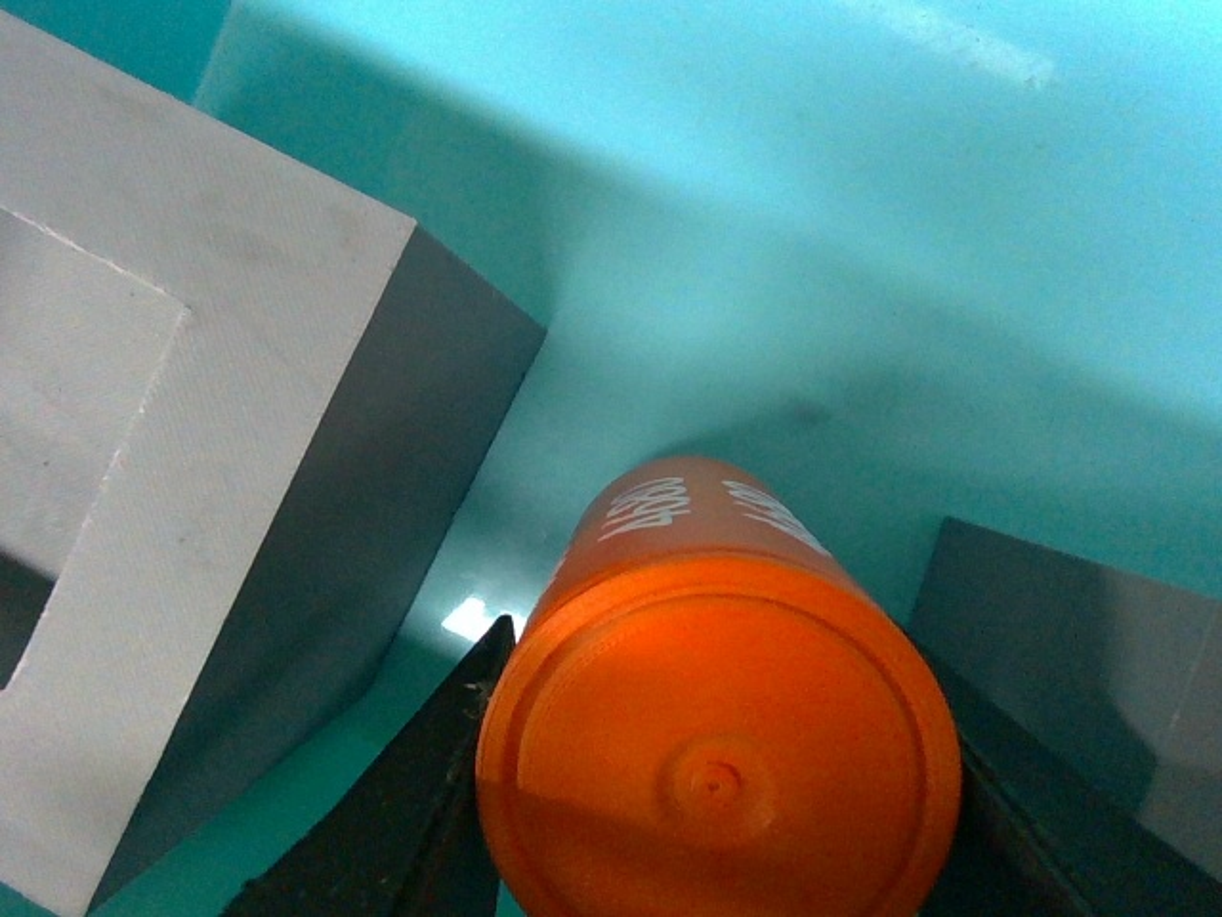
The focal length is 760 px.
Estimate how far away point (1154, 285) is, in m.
0.146
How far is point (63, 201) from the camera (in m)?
0.082
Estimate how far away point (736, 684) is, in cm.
6.9
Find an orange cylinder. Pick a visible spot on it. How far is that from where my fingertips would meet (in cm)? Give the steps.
Where the fingertips would meet: pixel (671, 638), depth ≈ 10.0 cm
Orange cylinder: pixel (718, 740), depth ≈ 6.9 cm
Forward = object depth − fingertip depth = 6.9 − 10.0 = -3.1 cm
Right of the fingertips ≈ 0.2 cm
Down from the fingertips ≈ 0.2 cm
Straight-line distance = √(forward² + right² + down²) = √((-3.1)² + 0.2² + 0.2²) = 3.1 cm
